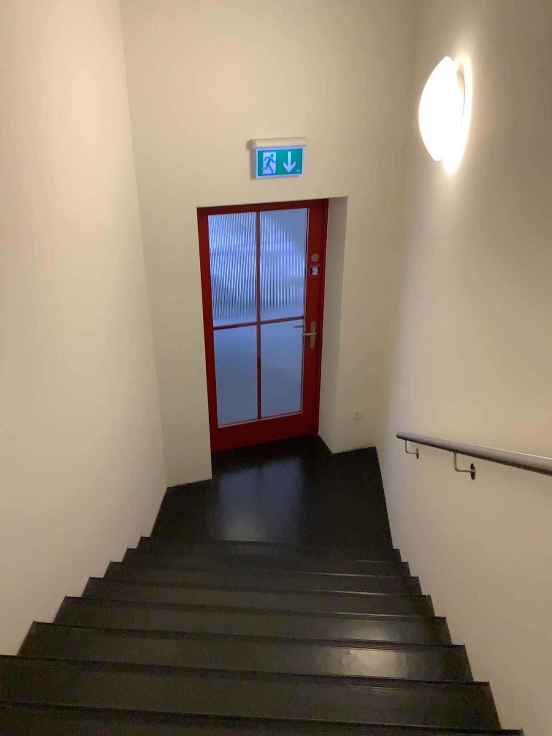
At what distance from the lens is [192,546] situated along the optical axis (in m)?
3.72

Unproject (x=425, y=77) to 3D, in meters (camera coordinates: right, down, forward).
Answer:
(0.83, -1.55, 3.35)

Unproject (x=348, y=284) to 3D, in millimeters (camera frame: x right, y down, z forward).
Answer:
(540, -557, 4523)

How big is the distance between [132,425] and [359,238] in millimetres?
2040

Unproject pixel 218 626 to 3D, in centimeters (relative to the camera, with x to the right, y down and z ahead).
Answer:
(-22, 105, 241)

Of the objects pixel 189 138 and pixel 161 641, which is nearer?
pixel 161 641

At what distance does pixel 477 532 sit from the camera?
2127mm

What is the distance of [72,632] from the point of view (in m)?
2.35

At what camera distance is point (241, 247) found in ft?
15.8

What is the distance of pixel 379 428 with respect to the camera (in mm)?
4984

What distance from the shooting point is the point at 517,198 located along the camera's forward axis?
1.82 meters

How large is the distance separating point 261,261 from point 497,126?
301cm

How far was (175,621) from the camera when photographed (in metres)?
2.46

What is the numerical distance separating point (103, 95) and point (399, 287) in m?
2.18

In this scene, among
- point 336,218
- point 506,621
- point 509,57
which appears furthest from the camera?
point 336,218

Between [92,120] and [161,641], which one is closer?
[161,641]

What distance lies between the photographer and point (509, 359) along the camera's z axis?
186cm

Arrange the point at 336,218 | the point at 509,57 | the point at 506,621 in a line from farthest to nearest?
the point at 336,218, the point at 509,57, the point at 506,621

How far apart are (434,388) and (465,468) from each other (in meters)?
0.65

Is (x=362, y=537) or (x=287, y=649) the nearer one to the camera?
(x=287, y=649)

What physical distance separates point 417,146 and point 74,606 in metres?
3.00

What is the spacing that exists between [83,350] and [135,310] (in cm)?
90

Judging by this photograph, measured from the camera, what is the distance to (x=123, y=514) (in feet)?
11.6
